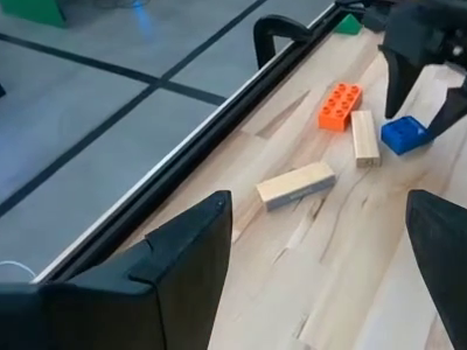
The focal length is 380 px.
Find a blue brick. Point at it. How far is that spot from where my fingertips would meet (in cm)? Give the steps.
Where the fingertips would meet: at (318, 209), depth ≈ 11.0 cm
Blue brick: at (405, 135), depth ≈ 39.4 cm
Forward = object depth - fingertip depth = 39.4 - 11.0 = 28.4 cm
Right of the fingertips ≈ 11.7 cm
Down from the fingertips ≈ -2.7 cm
Distance = √(forward² + right² + down²) = √(28.4² + 11.7² + (-2.7)²) = 30.8 cm
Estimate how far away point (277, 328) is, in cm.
28.5
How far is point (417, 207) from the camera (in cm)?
10.0
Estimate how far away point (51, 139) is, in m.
1.84
